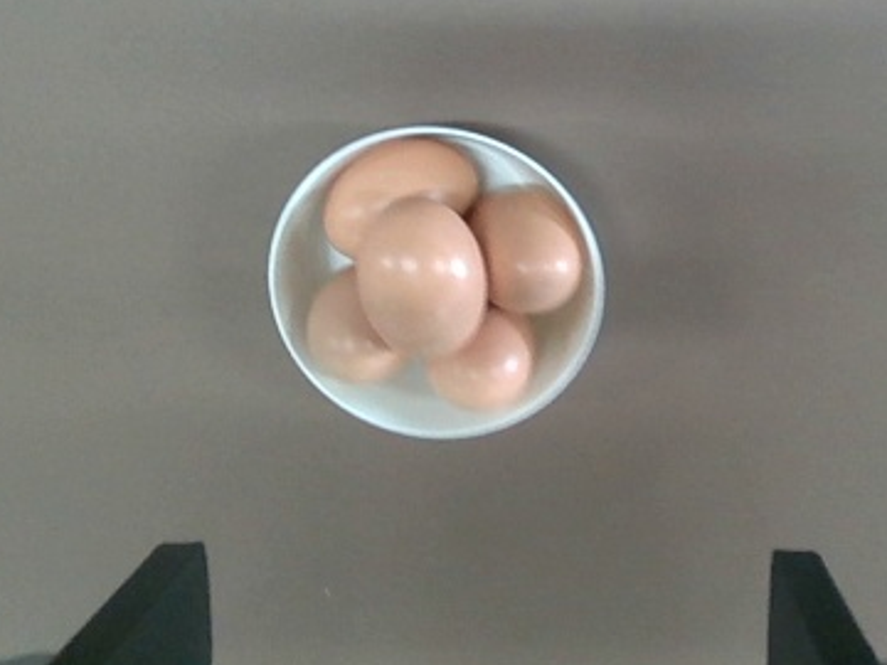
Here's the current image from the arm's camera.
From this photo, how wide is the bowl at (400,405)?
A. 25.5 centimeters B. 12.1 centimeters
B
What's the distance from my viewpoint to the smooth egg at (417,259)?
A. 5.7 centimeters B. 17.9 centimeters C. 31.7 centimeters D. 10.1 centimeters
C
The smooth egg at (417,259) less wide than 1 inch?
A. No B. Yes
A
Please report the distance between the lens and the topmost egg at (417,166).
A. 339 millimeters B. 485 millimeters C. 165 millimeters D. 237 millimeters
A
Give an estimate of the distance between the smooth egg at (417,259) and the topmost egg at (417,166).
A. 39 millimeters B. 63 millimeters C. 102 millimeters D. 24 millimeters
A
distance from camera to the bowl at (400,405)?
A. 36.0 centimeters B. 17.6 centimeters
A
